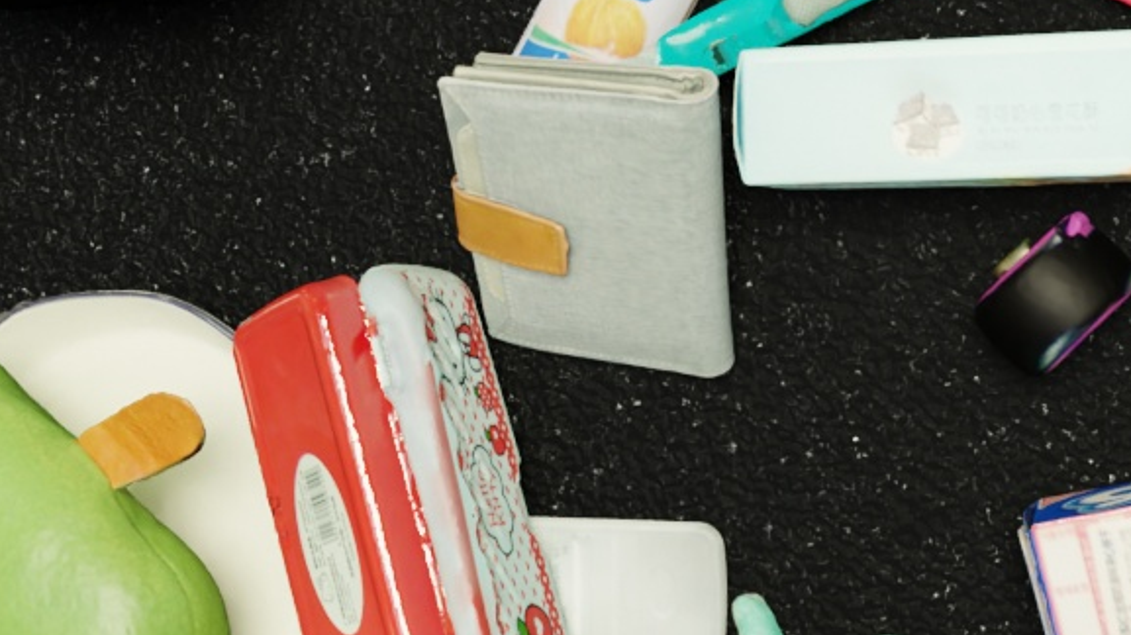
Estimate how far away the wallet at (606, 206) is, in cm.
67.5
